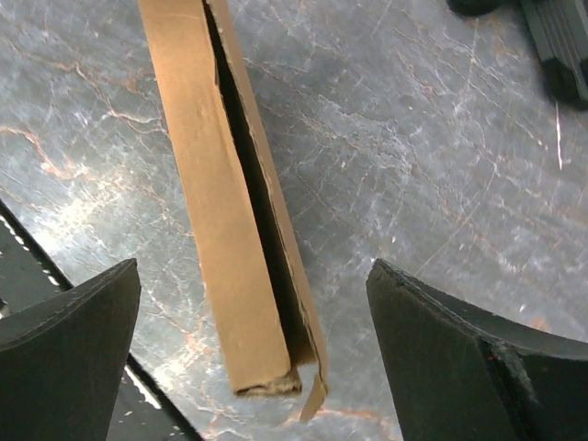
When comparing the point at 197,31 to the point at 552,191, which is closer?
the point at 197,31

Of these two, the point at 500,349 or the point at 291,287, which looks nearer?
the point at 500,349

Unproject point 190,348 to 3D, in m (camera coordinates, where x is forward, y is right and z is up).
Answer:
(0.304, -0.081, -0.100)

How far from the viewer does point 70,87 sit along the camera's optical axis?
0.30m

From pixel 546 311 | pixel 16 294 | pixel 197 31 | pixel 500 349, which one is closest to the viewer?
pixel 500 349

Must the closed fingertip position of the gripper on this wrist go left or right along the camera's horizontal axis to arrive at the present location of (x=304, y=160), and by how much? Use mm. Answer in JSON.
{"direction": "right", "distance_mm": 23}

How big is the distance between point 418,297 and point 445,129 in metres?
0.27

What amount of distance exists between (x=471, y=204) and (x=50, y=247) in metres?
0.34

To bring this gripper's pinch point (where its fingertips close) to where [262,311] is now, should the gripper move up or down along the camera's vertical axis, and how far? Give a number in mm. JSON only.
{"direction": "down", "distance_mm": 24}

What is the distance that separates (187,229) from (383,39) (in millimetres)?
224

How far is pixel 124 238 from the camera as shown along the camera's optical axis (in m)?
0.30

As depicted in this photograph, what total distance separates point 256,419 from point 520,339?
27.7 cm

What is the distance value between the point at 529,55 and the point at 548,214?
0.444 ft

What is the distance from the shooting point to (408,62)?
338 mm

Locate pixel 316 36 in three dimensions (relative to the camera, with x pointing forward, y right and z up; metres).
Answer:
(0.327, 0.018, 0.150)

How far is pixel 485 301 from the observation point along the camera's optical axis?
341mm

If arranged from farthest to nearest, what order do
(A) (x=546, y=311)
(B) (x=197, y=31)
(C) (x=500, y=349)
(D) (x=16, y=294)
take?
(A) (x=546, y=311) → (D) (x=16, y=294) → (B) (x=197, y=31) → (C) (x=500, y=349)

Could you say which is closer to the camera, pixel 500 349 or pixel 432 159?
pixel 500 349

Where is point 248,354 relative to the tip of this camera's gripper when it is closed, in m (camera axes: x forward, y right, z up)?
(0.030, -0.005, -0.043)

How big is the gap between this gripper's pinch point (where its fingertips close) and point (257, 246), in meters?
0.03

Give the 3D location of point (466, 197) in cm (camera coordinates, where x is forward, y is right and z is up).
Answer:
(34.1, 14.1, 1.9)

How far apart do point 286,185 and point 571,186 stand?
0.796ft

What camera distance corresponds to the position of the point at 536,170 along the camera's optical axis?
0.35 meters

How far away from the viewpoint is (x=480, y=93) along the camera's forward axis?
1.135 feet

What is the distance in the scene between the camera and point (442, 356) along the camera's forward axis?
0.09 meters

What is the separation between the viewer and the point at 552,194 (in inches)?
13.89

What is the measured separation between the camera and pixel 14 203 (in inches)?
11.28
